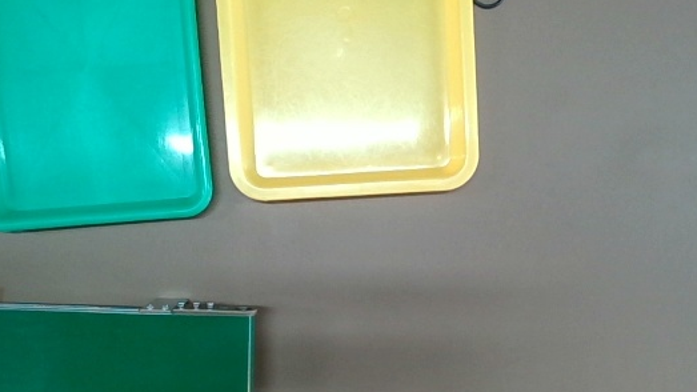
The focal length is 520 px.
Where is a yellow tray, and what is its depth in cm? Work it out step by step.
Pixel: (345, 14)
Edge pixels: (221, 61), (473, 49)
Size in pixels = sqrt((473 - 221)**2 + (61 - 49)**2) = 252 px
Actual size ~ 26.3 cm
Depth = focal length * actual size / size in pixels = 520 * 26.3 / 252 = 54.3 cm
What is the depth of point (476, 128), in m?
0.551
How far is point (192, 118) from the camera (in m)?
0.556
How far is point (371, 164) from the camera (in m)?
0.572
